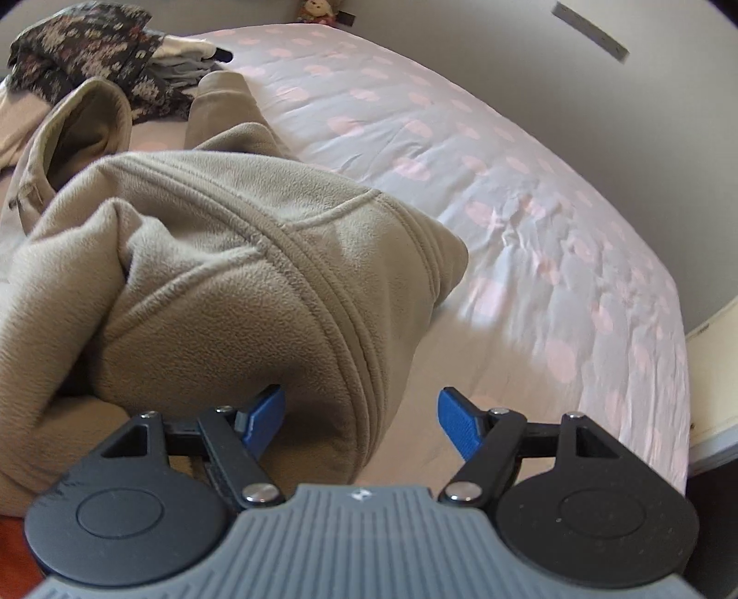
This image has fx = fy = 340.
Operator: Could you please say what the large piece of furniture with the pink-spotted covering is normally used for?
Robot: It is normally used for sleeping or resting.
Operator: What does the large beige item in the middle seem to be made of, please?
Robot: Soft fleece fabric
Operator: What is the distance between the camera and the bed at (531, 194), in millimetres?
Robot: 661
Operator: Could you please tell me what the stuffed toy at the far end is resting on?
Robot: The bed
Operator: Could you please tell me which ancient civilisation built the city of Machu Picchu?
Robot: Machu Picchu was built by the Inca civilisation.
